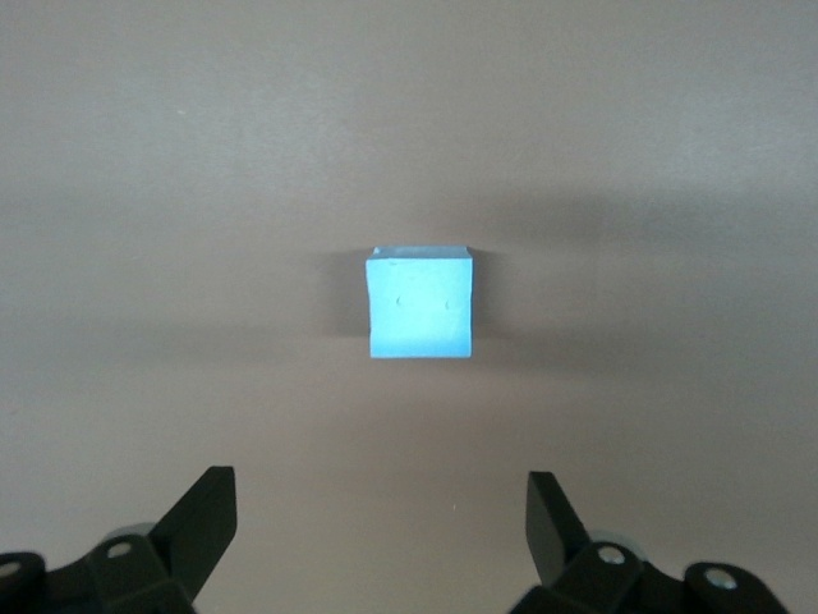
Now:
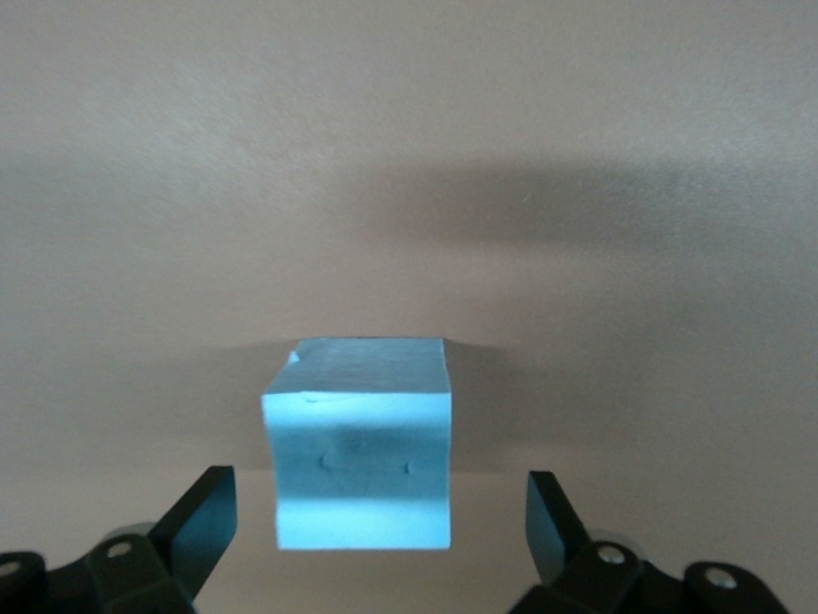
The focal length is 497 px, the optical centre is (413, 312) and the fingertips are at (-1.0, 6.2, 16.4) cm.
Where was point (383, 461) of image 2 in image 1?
[433, 301]
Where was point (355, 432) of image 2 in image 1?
[418, 283]
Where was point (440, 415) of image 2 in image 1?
[466, 271]
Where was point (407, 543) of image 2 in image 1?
[445, 352]
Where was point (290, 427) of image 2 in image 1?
[381, 279]
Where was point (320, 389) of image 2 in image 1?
[398, 257]
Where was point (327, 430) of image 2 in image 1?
[402, 281]
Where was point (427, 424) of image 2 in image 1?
[459, 277]
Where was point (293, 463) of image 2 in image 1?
[381, 301]
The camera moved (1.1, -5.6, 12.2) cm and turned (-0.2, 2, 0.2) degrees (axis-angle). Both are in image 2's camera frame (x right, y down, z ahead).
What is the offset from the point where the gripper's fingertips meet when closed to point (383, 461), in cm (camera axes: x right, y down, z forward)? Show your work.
Same point in image 1: (433, 301)
Lens distortion: small
With the camera's turn undone = (433, 301) rotated by (0.2, -2, -0.2) degrees = (416, 299)
Shift in y = 299 - 461 = -162 px
Pixels from centre = 299 - 312 = -13 px
Depth = (focal length × move down - pixels from centre × move ahead) / shift = (497 × (-5.6) - (-13) × 12.2) / (-162) = (-2783.2 - (-158.6)) / (-162) = -2624.6 / (-162) = 16.2 cm
Right of the camera = (x - centre x) × depth / focal length = (383 - 413) × 16.2 / 497 = -1.0 cm
Down from the camera = (y - centre y) × depth / focal length = (461 - 312) × 16.2 / 497 = 4.9 cm
Offset = (right, down, depth) - fingertips = (-1.0, 4.9, 16.2) - (-1.0, 6.2, 16.4) = (0.0, -1.3, -0.2) cm
Is that point where the fingertips would close? maybe
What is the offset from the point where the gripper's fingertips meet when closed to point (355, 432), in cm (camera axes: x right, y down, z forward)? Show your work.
Same point in image 1: (418, 283)
Lens distortion: small
With the camera's turn undone = (418, 283) rotated by (0.2, -2, -0.2) degrees = (401, 281)
Shift in y = 281 - 432 = -151 px
Pixels from centre = 281 - 312 = -31 px
Depth = (focal length × move down - pixels from centre × move ahead) / shift = (497 × (-5.6) - (-31) × 12.2) / (-151) = (-2783.2 - (-378.2)) / (-151) = -2405 / (-151) = 15.9 cm
Right of the camera = (x - centre x) × depth / focal length = (355 - 413) × 15.9 / 497 = -1.9 cm
Down from the camera = (y - centre y) × depth / focal length = (432 - 312) × 15.9 / 497 = 3.8 cm
Offset = (right, down, depth) - fingertips = (-1.9, 3.8, 15.9) - (-1.0, 6.2, 16.4) = (-0.9, -2.4, -0.5) cm
Is that point where the fingertips would close? no
